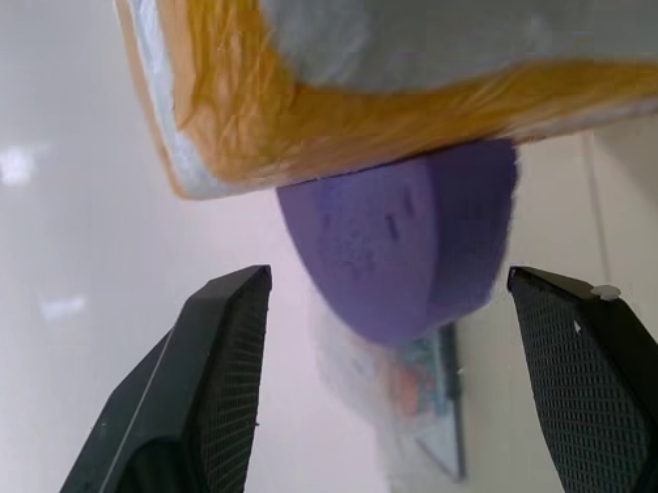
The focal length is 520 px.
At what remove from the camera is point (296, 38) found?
0.052 metres

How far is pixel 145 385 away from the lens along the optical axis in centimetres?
6.4

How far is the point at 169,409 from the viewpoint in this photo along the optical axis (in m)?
0.063

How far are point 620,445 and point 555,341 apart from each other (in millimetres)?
21

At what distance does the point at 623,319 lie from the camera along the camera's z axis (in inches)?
2.89

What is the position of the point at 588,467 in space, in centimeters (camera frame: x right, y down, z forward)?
(3.8, 3.2, 7.4)

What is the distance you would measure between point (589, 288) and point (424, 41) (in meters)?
0.055

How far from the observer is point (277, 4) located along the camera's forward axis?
0.165ft

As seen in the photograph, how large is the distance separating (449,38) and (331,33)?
0.039 ft

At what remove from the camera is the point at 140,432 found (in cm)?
6.1

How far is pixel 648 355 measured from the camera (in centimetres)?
6.7

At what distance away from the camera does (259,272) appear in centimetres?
9.8

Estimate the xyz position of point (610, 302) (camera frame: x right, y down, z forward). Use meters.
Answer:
(0.043, 0.009, 0.078)

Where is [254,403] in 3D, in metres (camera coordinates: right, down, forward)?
(-0.012, 0.025, 0.084)

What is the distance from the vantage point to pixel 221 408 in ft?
0.227

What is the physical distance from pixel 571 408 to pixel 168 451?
5.8 cm
